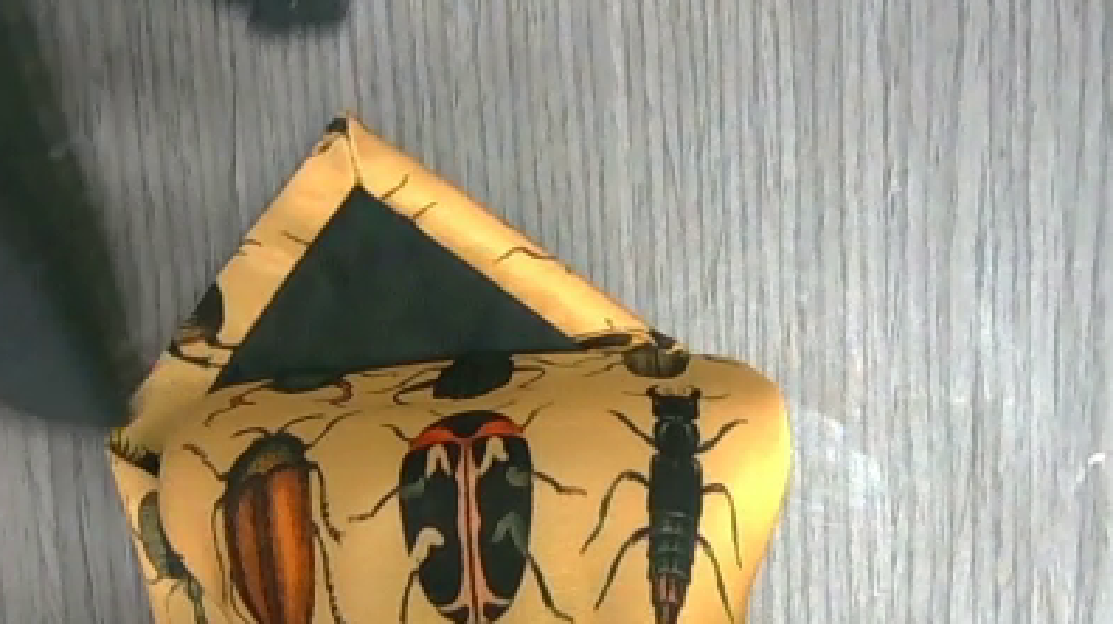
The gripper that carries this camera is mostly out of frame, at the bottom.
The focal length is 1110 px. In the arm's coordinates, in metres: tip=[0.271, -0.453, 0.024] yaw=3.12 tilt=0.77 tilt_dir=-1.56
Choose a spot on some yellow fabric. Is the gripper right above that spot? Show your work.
Yellow fabric: at (290, 512)
Going straight down, the gripper lands at: (509, 613)
Offset right in the picture ≈ -0.019 m
Offset up in the picture ≈ 0.020 m
Picture right, in the arm's axes = (cos(yaw), sin(yaw)) = (cos(3.12), sin(3.12)) = (-1.000, 0.022)
Picture up, in the arm's axes = (-sin(yaw), cos(yaw)) = (-0.022, -1.000)
Move = offset right · picture right + offset up · picture up = -0.019 · (-1.000, 0.022) + 0.020 · (-0.022, -1.000) = (0.019, -0.020) m
Goal = tip + move = (0.271, -0.453) + (0.019, -0.020) = (0.290, -0.473) m
Length of the move = √(0.019² + (-0.020)²) = 0.028 m
Lined up (within 0.02 m)? 0.028 ≥ 0.02, so no
